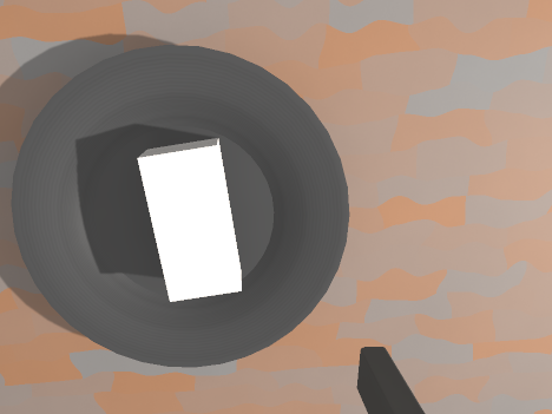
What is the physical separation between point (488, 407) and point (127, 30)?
0.270 meters

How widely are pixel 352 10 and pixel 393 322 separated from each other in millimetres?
153

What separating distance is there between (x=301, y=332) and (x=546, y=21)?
7.09 inches

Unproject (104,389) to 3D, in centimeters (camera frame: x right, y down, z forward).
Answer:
(-9.3, 9.9, 23.8)

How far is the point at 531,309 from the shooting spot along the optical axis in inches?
9.72

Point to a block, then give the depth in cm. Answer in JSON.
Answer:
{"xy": [191, 218], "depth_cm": 18.8}

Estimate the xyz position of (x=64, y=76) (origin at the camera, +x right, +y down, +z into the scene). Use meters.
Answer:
(-0.092, -0.057, 0.193)

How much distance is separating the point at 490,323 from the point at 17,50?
0.864 feet

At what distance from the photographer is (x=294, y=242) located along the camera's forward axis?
0.214 meters

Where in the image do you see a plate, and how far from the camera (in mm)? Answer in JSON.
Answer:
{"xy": [110, 223], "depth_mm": 209}

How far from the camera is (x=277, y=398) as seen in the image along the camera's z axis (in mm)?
249

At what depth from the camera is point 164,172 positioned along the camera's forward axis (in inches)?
7.17

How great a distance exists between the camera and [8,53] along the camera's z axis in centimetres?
18.9

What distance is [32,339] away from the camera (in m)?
0.226

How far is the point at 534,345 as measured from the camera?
253 millimetres

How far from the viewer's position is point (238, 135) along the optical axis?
202mm
